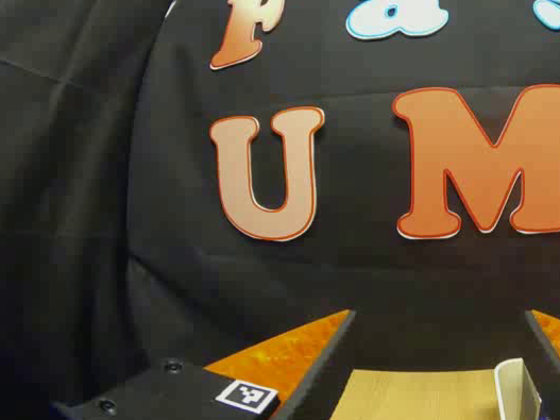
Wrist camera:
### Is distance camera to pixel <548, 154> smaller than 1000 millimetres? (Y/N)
Y.

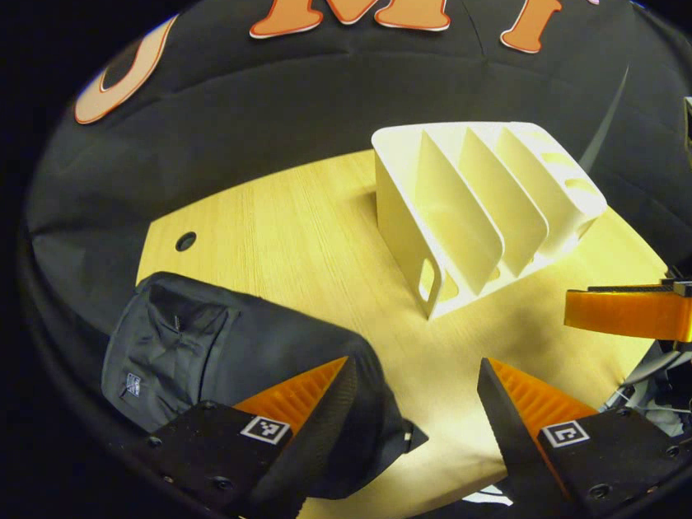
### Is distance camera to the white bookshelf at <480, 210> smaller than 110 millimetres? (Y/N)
N.

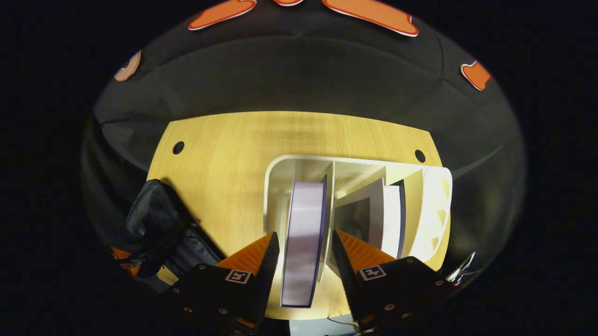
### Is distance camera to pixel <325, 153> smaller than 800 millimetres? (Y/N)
Y.

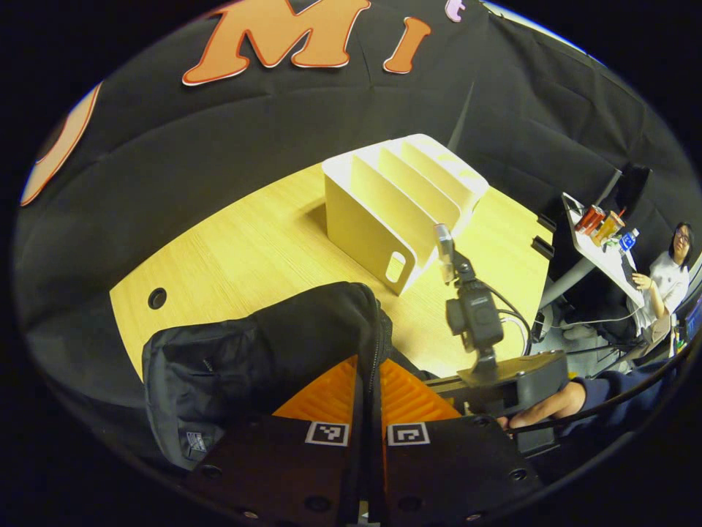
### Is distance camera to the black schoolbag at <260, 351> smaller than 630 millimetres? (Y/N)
Y.

